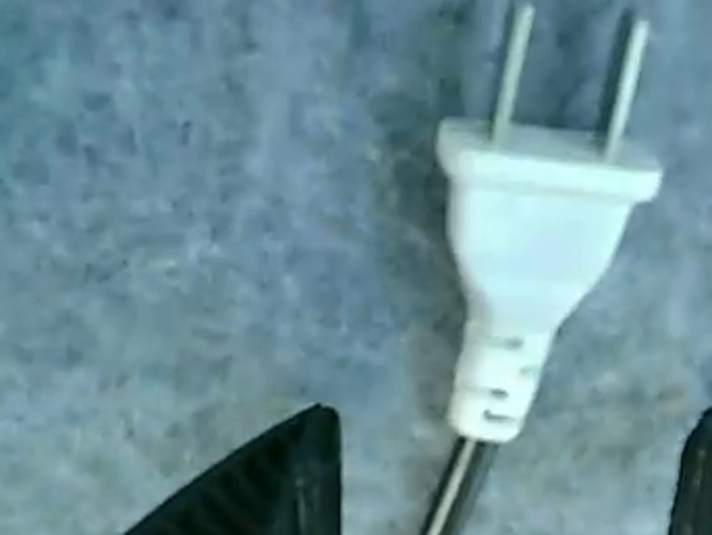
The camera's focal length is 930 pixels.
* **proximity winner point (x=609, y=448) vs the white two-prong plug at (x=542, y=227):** the white two-prong plug at (x=542, y=227)
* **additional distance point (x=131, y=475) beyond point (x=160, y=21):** 2 cm
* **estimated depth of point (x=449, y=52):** 11 cm
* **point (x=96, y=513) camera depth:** 13 cm
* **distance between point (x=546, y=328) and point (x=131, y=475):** 6 cm
